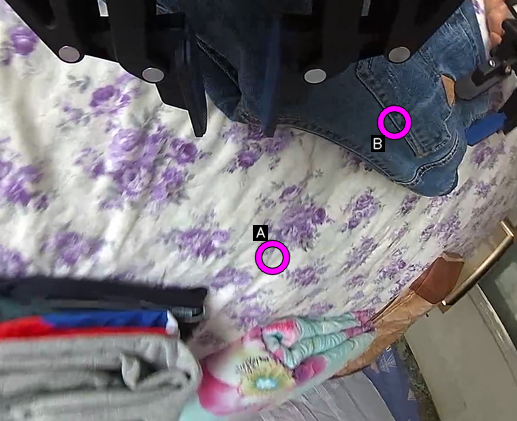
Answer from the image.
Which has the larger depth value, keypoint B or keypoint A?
Keypoint A
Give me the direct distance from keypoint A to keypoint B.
18.3 cm
